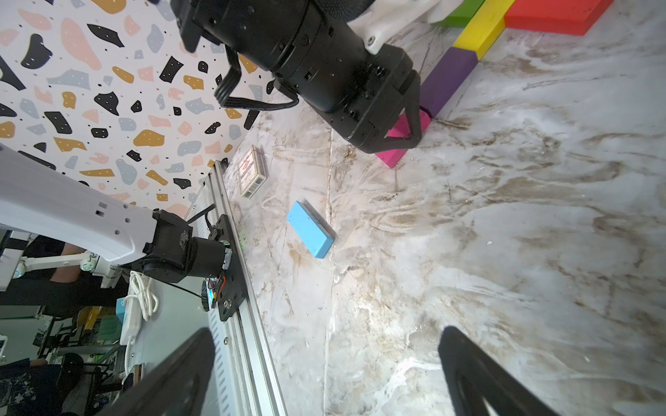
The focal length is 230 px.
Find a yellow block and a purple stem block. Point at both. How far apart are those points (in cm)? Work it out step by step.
Yellow block: at (479, 35), depth: about 21.8 cm
Purple stem block: at (459, 61), depth: about 22.5 cm
Offset in the image plane: about 2.5 cm
Depth offset = 22.5 - 21.8 = 0.7 cm
Straight-line distance = sqrt(offset in the image plane^2 + depth offset^2) = sqrt(2.5^2 + 0.7^2) = 2.6 cm
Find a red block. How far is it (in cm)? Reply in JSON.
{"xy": [558, 16], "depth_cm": 17.9}
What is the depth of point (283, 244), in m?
0.344
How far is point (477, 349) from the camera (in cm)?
7.9
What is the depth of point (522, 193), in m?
0.174
